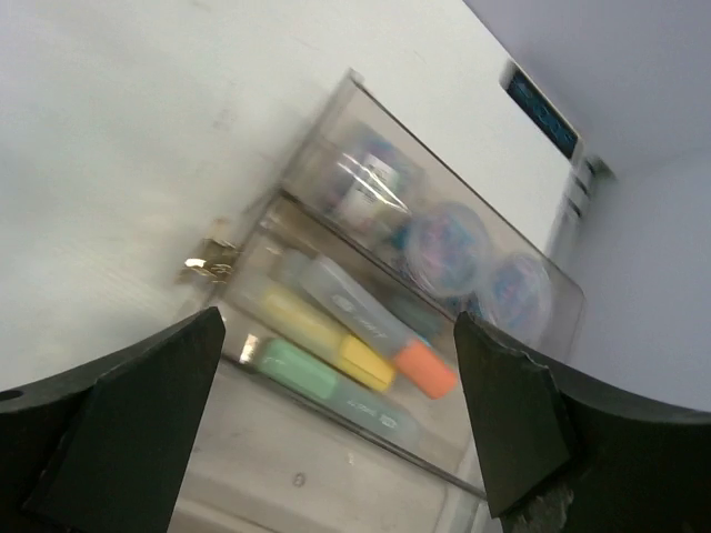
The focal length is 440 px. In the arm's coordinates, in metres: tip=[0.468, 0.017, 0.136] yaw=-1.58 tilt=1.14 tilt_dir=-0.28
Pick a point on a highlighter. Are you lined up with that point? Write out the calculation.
Highlighter: at (264, 299)
Spot straight below the gripper: (244, 332)
Error right in the picture ≈ 0.009 m
Error up in the picture ≈ 0.018 m
Picture right, in the arm's axes = (cos(yaw), sin(yaw)) = (cos(-1.58), sin(-1.58)) = (-0.009, -1.000)
Picture up, in the arm's axes = (-sin(yaw), cos(yaw)) = (1.000, -0.009)
Move = error right · picture right + error up · picture up = 0.009 · (-0.009, -1.000) + 0.018 · (1.000, -0.009) = (0.018, -0.009) m
New position = tip + move = (0.468, 0.017) + (0.018, -0.009) = (0.486, 0.008) m
Distance to move = √(0.018² + (-0.009)²) = 0.02012 m
Lined up (within 0.02 m)? 0.02012 ≥ 0.02, so no
